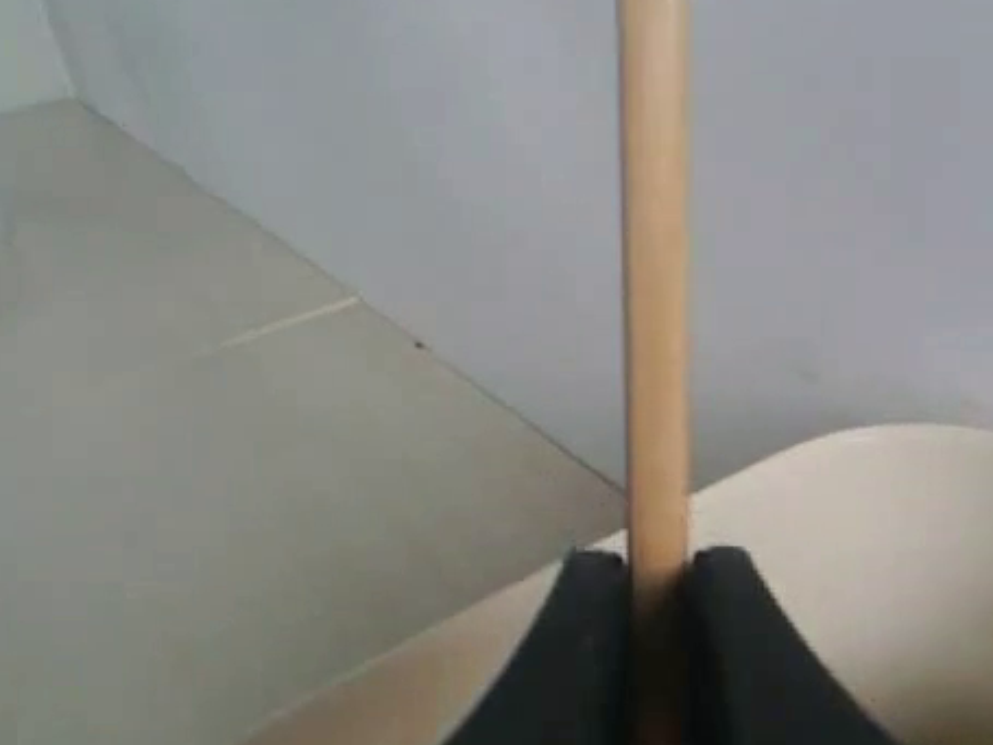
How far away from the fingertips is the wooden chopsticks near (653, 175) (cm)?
5.1 cm
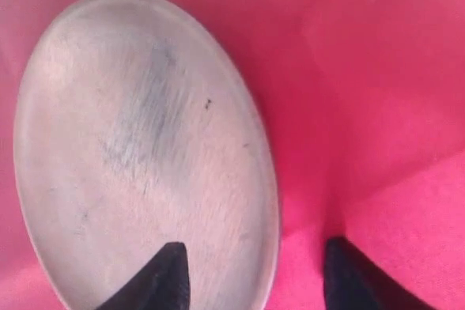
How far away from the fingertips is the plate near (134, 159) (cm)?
7.2 cm
